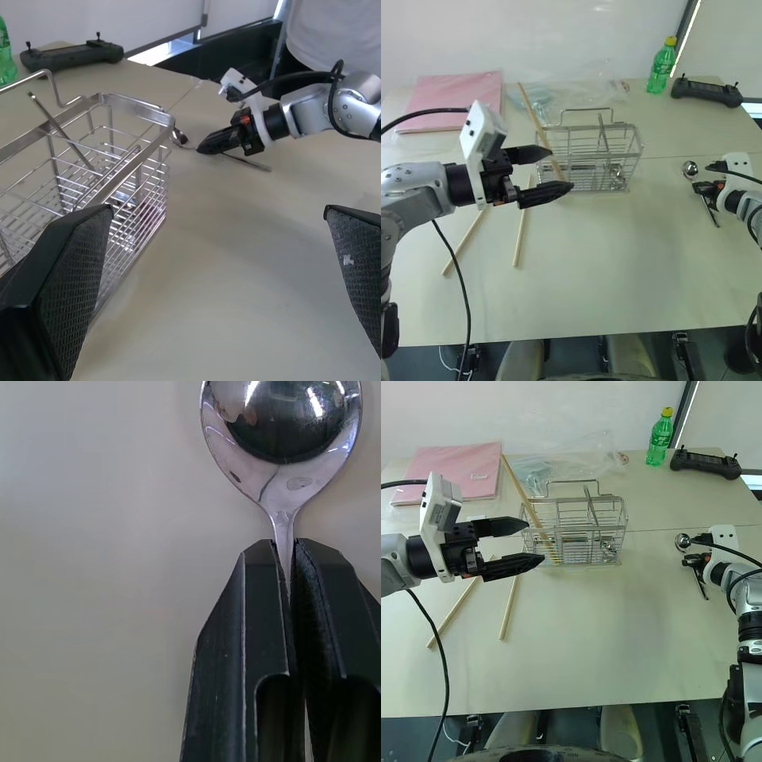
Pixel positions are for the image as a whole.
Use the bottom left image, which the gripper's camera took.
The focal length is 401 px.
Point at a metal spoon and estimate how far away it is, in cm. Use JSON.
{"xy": [280, 404], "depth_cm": 10.4}
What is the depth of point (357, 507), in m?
0.104
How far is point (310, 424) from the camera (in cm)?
10.3
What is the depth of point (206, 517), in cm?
11.0
